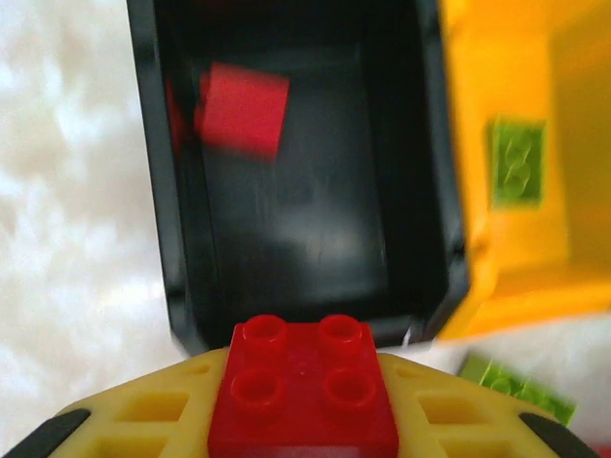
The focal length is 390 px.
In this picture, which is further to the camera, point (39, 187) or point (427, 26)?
point (39, 187)

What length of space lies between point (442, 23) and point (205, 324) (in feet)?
0.510

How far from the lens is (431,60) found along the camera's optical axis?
0.152 metres

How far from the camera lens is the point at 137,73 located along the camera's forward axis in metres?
0.139

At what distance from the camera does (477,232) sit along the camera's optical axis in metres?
0.155

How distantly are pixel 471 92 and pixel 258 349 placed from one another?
0.135 metres

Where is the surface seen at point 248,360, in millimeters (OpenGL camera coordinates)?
(-11, -24, -71)

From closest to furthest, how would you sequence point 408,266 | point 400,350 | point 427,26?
point 427,26 < point 408,266 < point 400,350

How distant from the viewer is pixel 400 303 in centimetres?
21.1

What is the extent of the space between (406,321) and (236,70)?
16.4 centimetres

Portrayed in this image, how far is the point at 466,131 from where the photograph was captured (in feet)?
0.502

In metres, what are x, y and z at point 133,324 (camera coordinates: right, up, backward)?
(-0.099, -0.055, -0.217)

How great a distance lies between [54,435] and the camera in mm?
56

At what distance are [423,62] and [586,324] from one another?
0.698ft

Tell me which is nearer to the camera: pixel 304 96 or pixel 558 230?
pixel 304 96

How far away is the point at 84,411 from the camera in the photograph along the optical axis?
0.205 ft

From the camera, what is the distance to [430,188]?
16.1cm
